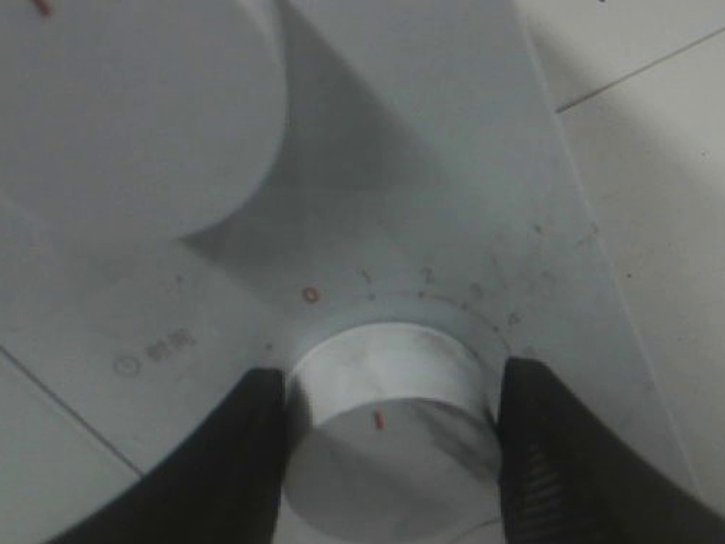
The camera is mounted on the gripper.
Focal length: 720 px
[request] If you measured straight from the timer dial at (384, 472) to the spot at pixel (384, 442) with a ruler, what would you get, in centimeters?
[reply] Approximately 0.6 centimeters.
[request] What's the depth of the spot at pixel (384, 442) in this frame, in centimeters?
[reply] Estimated at 11.2 centimeters.
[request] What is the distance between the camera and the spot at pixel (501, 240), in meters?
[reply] Estimated at 0.118 meters.
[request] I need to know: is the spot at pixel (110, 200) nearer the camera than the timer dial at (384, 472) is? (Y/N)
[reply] Y.
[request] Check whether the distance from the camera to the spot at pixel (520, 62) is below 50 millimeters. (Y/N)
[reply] N.
